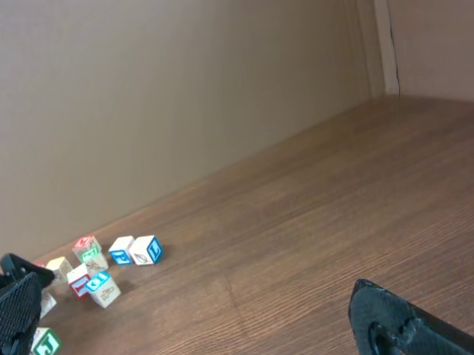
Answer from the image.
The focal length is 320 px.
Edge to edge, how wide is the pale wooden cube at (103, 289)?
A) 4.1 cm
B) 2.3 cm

A

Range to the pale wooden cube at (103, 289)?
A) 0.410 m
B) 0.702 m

A

